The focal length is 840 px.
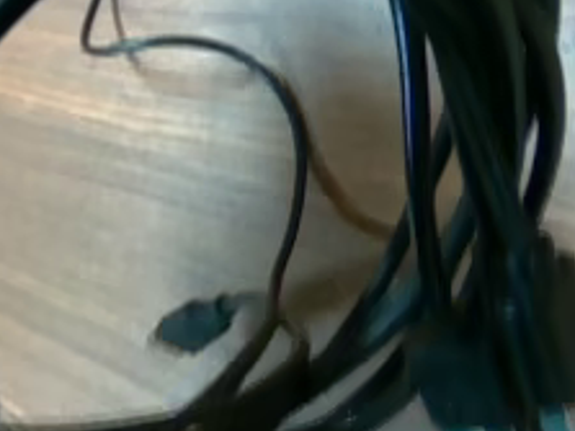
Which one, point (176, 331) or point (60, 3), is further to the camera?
point (60, 3)

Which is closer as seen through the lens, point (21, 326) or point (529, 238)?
point (529, 238)

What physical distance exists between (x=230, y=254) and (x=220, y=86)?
0.059m

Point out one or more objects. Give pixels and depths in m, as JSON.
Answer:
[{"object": "small plug", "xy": [189, 323], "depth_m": 0.281}]

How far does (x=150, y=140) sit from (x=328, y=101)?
3.20 inches

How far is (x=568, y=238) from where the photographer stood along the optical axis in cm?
20.3

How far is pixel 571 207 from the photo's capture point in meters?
0.205

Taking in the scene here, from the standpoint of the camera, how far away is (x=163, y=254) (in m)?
0.295

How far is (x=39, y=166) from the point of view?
0.354 m

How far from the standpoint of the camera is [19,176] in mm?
363

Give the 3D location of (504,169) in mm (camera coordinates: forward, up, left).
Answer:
(113, 6, -29)

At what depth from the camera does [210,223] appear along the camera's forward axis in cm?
28.2

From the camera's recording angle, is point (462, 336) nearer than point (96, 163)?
Yes

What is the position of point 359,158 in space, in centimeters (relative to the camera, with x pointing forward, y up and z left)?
(24.6, 1.6, -2.1)

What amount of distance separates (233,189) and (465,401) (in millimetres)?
159

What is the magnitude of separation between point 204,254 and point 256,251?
23 millimetres

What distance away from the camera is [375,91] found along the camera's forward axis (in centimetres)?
24.7

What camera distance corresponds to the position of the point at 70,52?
0.352 meters
